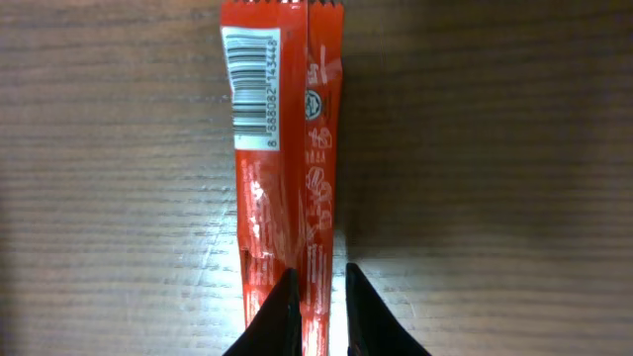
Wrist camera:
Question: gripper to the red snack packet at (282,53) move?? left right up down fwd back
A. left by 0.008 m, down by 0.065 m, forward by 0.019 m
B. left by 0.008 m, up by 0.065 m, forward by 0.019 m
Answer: B. left by 0.008 m, up by 0.065 m, forward by 0.019 m

